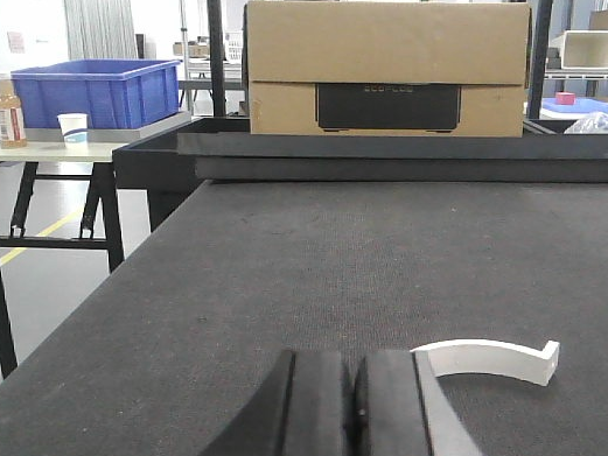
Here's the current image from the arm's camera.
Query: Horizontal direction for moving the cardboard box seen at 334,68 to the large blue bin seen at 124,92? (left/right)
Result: left
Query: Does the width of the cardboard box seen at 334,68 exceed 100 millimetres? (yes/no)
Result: yes
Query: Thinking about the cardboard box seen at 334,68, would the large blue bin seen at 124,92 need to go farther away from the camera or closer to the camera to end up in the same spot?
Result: closer
